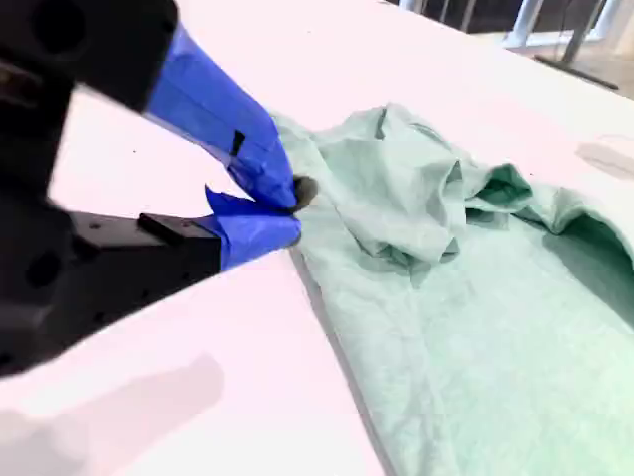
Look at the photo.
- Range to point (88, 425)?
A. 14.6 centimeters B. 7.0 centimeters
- A
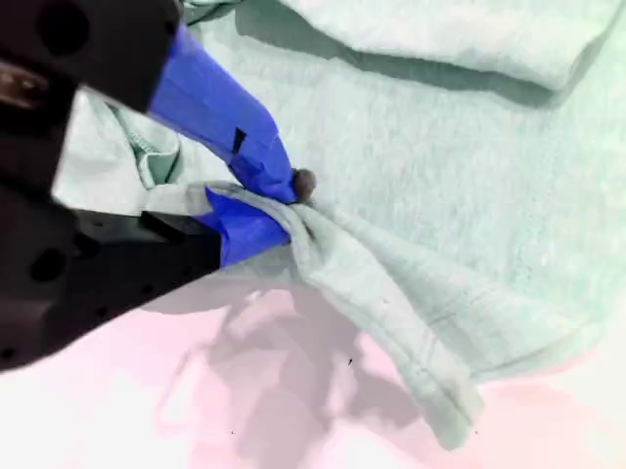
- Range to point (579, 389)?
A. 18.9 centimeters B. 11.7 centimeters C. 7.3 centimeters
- B
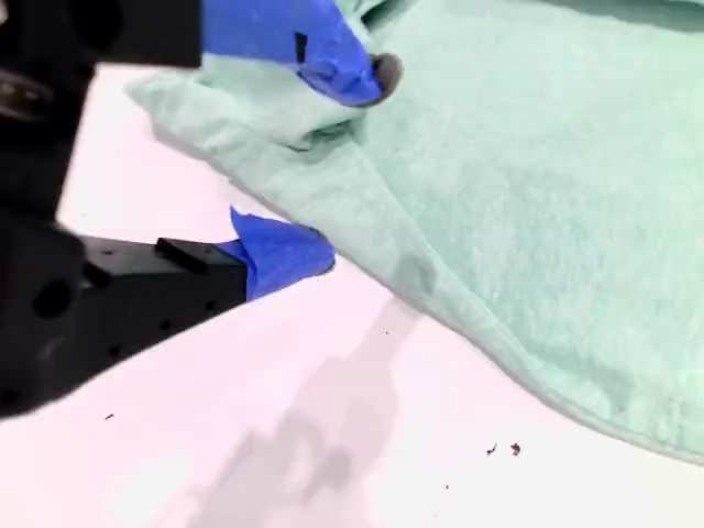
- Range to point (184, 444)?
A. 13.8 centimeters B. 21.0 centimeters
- B
